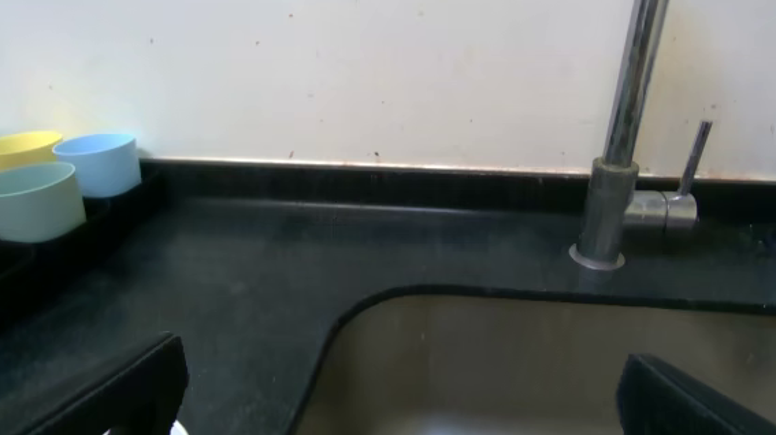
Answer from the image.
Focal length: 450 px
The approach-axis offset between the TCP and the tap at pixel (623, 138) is 27.6 cm.
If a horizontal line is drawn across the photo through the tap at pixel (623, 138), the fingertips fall below it.
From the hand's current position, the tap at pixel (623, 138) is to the right.
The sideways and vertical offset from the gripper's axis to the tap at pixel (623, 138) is 17.3 cm to the right and 4.3 cm down.
